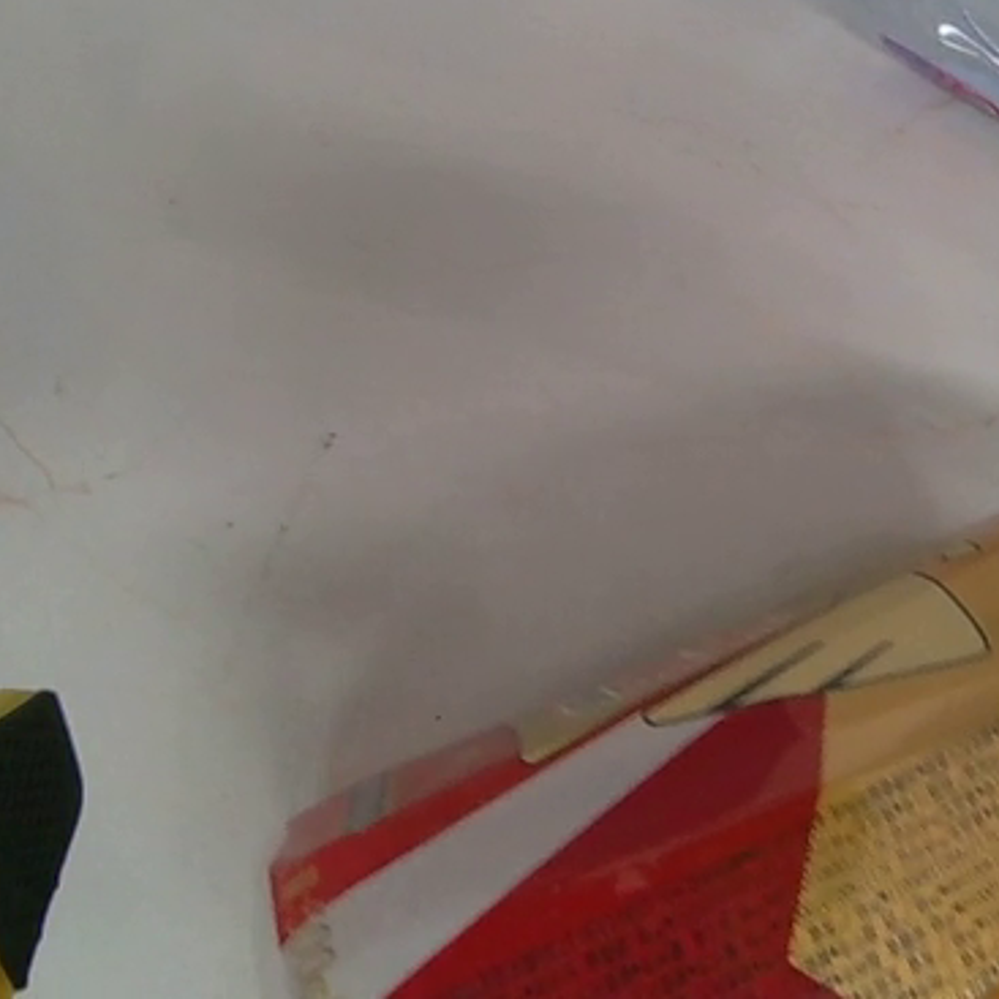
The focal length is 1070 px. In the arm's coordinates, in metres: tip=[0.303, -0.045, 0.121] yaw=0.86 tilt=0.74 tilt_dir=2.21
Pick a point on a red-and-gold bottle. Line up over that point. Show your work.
Red-and-gold bottle: at (858, 782)
Spot straight below the gripper: (487, 689)
Error right in the image ≈ 0.042 m
Error up in the image ≈ -0.010 m
Image right, in the arm's axes = (cos(yaw), sin(yaw)) = (cos(0.86), sin(0.86)) = (0.652, 0.758)
Image up, in the arm's axes = (-sin(yaw), cos(yaw)) = (-0.758, 0.652)
Move = error right * image right + error up * image up = 0.042 * (0.652, 0.758) + (-0.010) * (-0.758, 0.652) = (0.035, 0.025) m
New position = tip + move = (0.303, -0.045) + (0.035, 0.025) = (0.338, -0.020) m
Length of the move = sqrt(0.035^2 + 0.025^2) = 0.043 m
Lined up before the move (within 0.02 m)? 0.043 >= 0.02, so no
